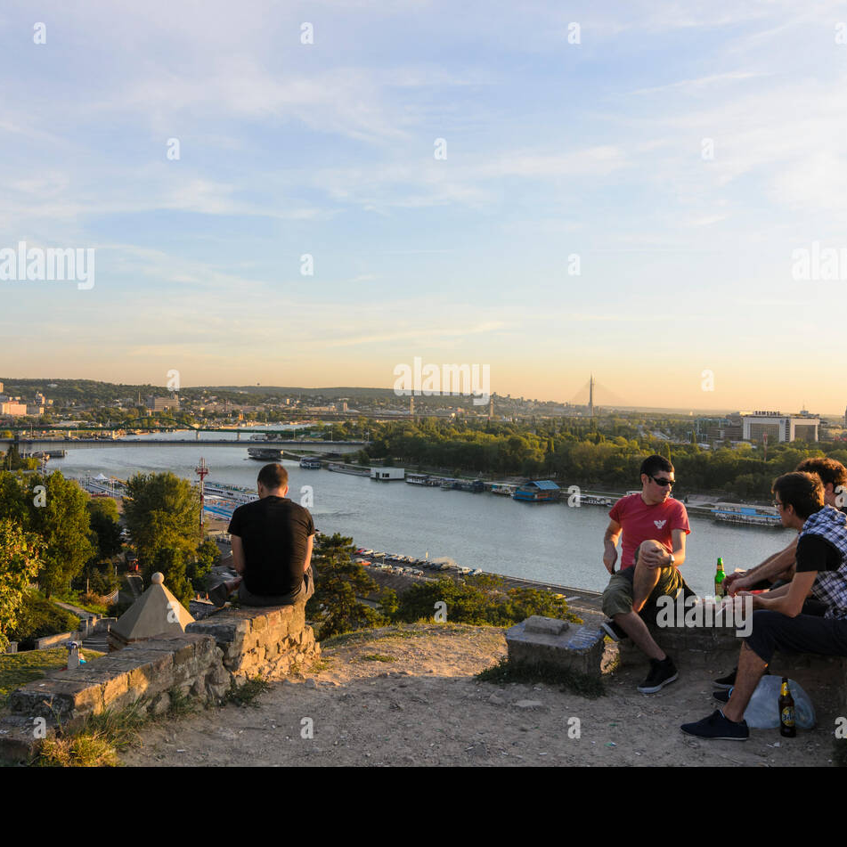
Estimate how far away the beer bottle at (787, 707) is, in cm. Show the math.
Opposite edges: (785, 677), (789, 737)
True size ≈ 30.6 cm
Size in pixels = √((789 − 785)² + (737 − 677)²) = 60 px
Focal length ≈ 720 px
Depth = focal length × true size ÷ size in pixels = 720 × 30.6 ÷ 60 = 367.2 cm
